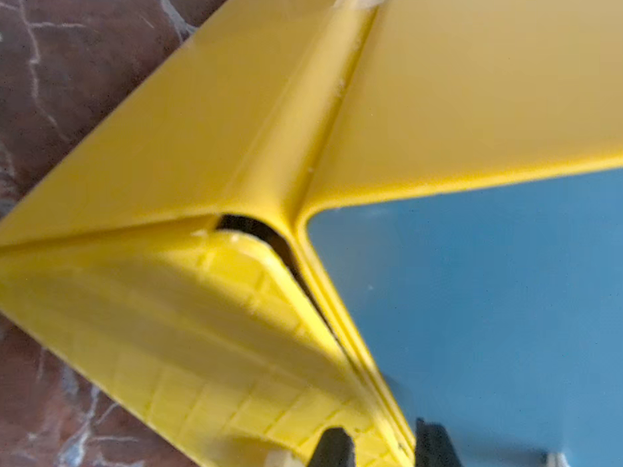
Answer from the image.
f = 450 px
distance between the spot at (x=616, y=446) and the spot at (x=305, y=147) (centimetres) ... 9
farther from lens, the spot at (x=305, y=147) or the spot at (x=363, y=450) ... spot at (x=363, y=450)
distance from camera to the spot at (x=498, y=371) (centimetres) ... 9
